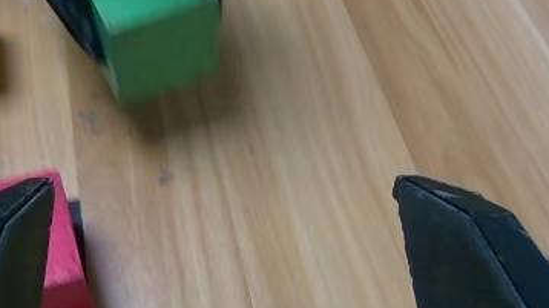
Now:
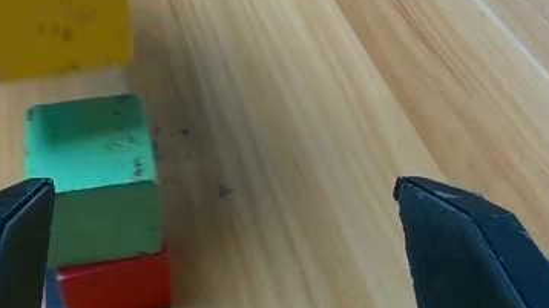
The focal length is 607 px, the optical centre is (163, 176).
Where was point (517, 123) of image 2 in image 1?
[504, 105]
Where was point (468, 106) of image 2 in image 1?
[452, 81]
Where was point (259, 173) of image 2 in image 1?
[208, 155]
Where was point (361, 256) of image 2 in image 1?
[311, 263]
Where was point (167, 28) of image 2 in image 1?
out of view
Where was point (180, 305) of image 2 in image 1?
out of view
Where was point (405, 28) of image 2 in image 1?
out of view
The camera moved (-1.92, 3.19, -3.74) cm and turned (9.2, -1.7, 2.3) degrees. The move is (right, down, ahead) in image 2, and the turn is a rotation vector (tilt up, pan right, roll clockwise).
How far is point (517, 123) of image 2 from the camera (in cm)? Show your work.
Match in image 1: (504, 105)
Lens distortion: small
With the camera's turn undone = (504, 105) rotated by (-9.2, 1.7, -2.3) degrees = (524, 188)
Shift in y = 188 − 123 = 65 px
Pixels from centre = 188 − 176 = 12 px
Depth = (focal length × move down − pixels from centre × move ahead) ÷ shift = (607 × 3.19 − 12 × (-3.74)) ÷ 65 = (1936.33 − (-44.88)) ÷ 65 = 1981.21 ÷ 65 = 30.5 cm
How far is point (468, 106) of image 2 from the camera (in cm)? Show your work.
Match in image 1: (452, 81)
Lens distortion: small
With the camera's turn undone = (452, 81) rotated by (-9.2, 1.7, -2.3) degrees = (468, 167)
Shift in y = 167 − 106 = 61 px
Pixels from centre = 167 − 176 = -9 px
Depth = (focal length × move down − pixels from centre × move ahead) ÷ shift = (607 × 3.19 − (-9) × (-3.74)) ÷ 61 = (1936.33 − 33.66) ÷ 61 = 1902.67 ÷ 61 = 31.2 cm
